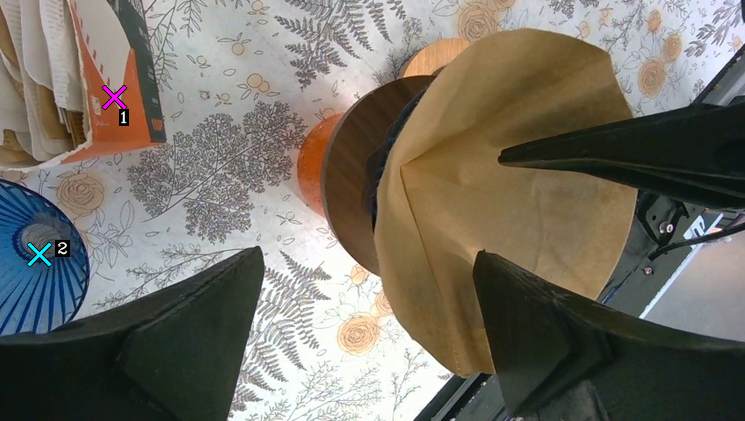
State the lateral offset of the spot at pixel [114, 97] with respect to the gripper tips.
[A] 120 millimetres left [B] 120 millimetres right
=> [A]
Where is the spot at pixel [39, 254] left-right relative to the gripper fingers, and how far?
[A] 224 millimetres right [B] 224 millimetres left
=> [B]
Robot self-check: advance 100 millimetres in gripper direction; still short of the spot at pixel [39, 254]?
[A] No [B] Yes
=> [A]
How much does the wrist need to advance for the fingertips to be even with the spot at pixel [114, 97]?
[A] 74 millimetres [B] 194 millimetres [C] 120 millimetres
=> [A]
